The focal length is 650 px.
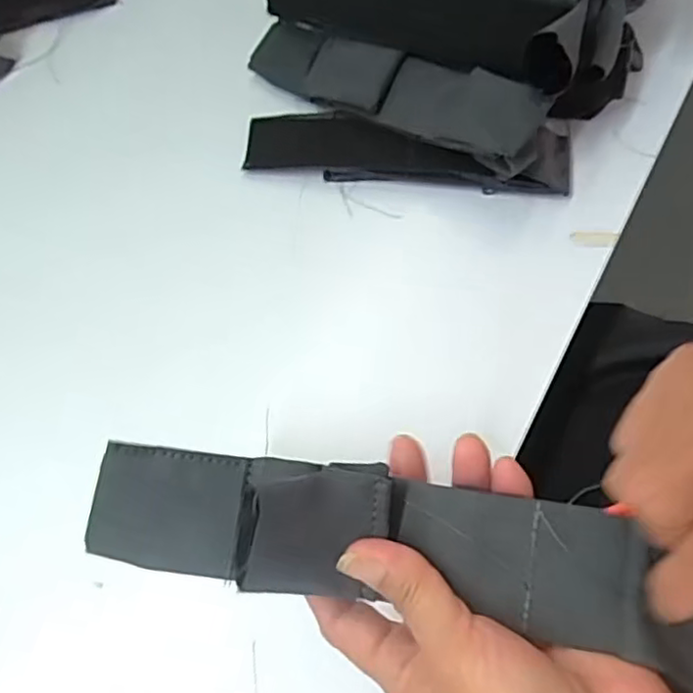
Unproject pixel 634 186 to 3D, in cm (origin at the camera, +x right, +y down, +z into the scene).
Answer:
(17.7, -9.8, 40.1)

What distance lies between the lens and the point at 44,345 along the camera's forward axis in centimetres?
49.1

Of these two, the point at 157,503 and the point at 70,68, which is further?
the point at 70,68

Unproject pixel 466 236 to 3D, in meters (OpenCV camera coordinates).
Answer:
(0.073, -0.067, 0.397)

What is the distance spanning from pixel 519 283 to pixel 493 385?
6.4cm

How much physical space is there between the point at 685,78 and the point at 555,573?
1.225ft

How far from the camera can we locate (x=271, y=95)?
1.475ft

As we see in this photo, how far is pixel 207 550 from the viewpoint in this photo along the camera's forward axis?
241 millimetres

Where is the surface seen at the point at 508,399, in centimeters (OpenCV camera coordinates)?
(9.9, 3.3, 39.8)

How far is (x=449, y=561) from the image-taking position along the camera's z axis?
22.4cm

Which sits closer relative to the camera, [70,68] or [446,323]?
[446,323]

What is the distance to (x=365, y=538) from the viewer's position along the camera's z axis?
0.227 metres

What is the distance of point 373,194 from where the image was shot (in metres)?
0.408

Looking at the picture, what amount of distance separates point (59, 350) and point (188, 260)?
11.7 centimetres

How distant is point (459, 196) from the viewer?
0.405 metres

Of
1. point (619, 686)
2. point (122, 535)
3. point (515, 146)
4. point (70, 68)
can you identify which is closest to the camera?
point (619, 686)

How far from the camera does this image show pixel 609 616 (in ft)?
0.681

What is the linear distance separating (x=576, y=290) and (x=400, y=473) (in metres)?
0.199

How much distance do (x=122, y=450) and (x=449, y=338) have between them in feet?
0.732

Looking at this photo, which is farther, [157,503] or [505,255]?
[505,255]

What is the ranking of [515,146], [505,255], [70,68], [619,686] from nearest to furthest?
[619,686]
[515,146]
[505,255]
[70,68]

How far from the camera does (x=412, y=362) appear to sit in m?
0.410

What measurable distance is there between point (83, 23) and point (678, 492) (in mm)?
496
